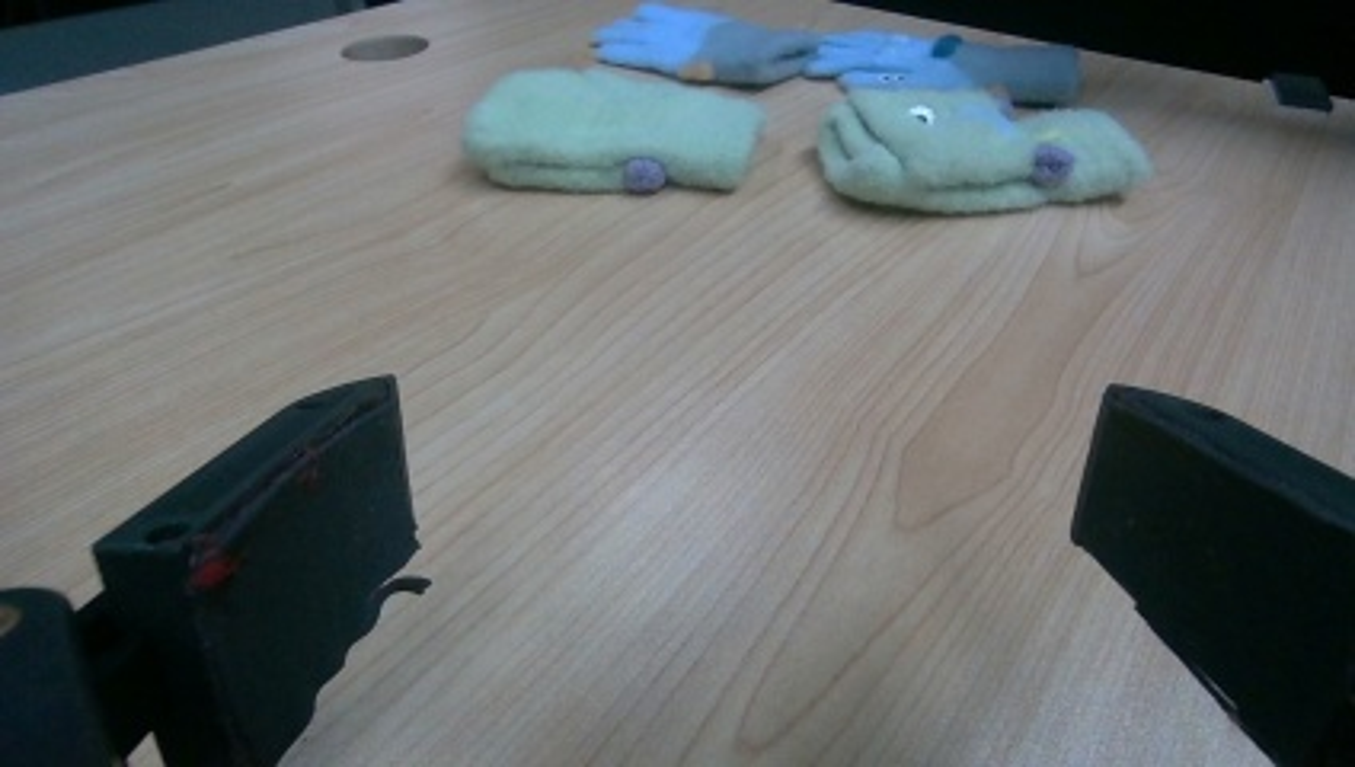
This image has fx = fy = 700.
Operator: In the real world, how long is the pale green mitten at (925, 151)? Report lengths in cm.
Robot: 12.0
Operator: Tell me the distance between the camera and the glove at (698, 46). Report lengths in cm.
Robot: 36.6
